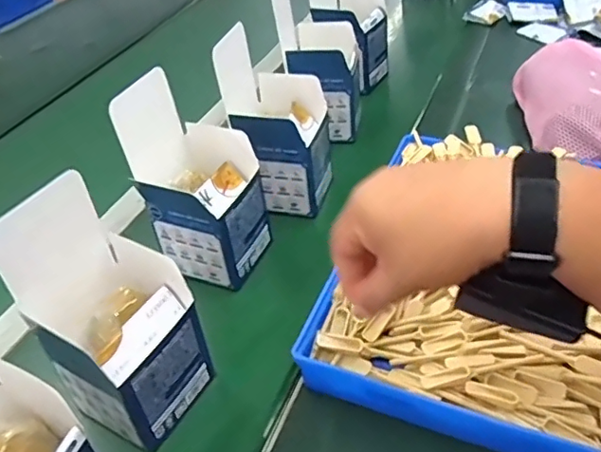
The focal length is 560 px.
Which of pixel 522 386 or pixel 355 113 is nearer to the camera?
pixel 522 386

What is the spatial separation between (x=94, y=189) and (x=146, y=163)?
0.456 m

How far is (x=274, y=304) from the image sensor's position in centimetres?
64.1

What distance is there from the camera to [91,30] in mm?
1099

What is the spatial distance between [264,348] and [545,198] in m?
0.419

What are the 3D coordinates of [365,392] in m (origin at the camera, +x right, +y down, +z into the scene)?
(0.048, 0.122, 0.410)

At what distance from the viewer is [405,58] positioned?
1.169 meters

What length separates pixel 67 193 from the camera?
0.385m

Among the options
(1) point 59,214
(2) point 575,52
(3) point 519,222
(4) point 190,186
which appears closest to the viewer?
(3) point 519,222

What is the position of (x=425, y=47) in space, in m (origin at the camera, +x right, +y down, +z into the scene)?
(0.259, -0.369, 1.159)

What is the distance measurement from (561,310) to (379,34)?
0.609 m

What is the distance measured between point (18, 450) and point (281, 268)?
36.0 centimetres

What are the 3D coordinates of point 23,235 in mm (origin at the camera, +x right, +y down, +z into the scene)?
(-180, 6, 362)

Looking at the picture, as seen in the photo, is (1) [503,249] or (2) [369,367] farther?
(2) [369,367]

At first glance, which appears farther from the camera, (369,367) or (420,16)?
(420,16)

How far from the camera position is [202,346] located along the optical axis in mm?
433

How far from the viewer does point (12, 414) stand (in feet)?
1.156

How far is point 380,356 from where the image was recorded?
0.435m

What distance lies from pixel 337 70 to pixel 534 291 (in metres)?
0.428

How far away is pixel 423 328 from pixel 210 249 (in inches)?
7.83

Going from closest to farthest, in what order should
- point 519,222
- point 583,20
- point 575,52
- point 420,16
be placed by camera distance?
point 519,222 < point 575,52 < point 583,20 < point 420,16

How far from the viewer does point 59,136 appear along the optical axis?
2.841 ft

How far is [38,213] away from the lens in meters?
0.370
